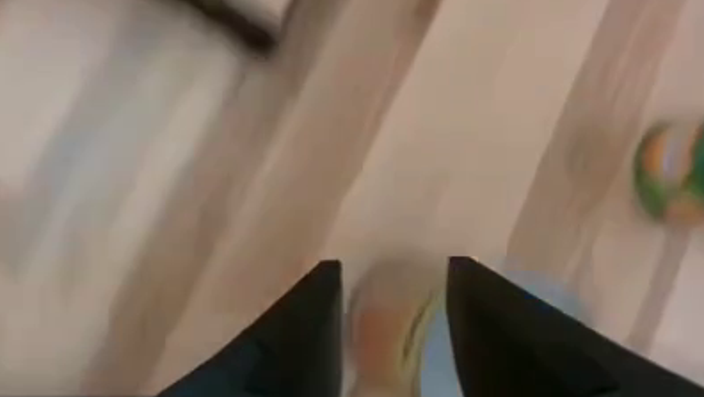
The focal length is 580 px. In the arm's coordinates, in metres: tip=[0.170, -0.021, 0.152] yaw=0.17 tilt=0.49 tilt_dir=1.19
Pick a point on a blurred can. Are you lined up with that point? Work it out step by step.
Blurred can: at (393, 348)
Spot straight below the gripper: (268, 247)
Gap right in the image ≈ 0.061 m
Gap up in the image ≈ -0.050 m
Image right, in the arm's axes = (cos(yaw), sin(yaw)) = (cos(0.17), sin(0.17)) = (0.986, 0.169)
Image up, in the arm's axes = (-sin(yaw), cos(yaw)) = (-0.169, 0.986)
Move = gap right * image right + gap up * image up = 0.061 * (0.986, 0.169) + (-0.050) * (-0.169, 0.986) = (0.069, -0.039) m
Goal = tip + move = (0.170, -0.021) + (0.069, -0.039) = (0.239, -0.060) m
Length of the move = sqrt(0.069^2 + (-0.039)^2) = 0.079 m
Lined up (within 0.02 m)? 0.079 >= 0.02, so no
